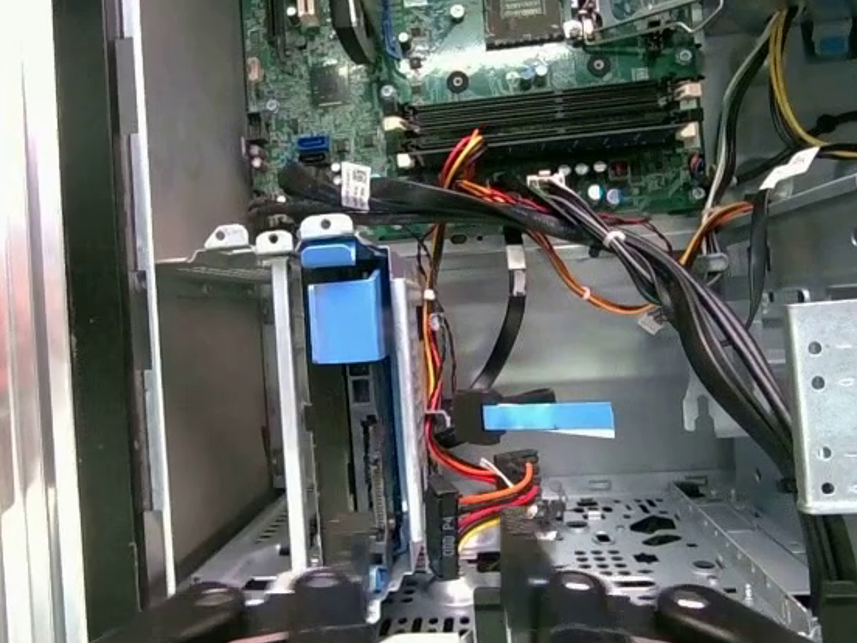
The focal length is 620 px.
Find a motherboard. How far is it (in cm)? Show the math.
Position in the image: (402, 33)
Edge pixels: (246, 65), (699, 65)
Apparent size = 699 - 246 = 453 px
Real size ≈ 24.4 cm
Depth = focal length * real size / apparent size = 620 * 24.4 / 453 = 33.4 cm
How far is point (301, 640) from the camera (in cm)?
9.9
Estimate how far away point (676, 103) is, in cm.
31.1
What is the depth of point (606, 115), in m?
0.32
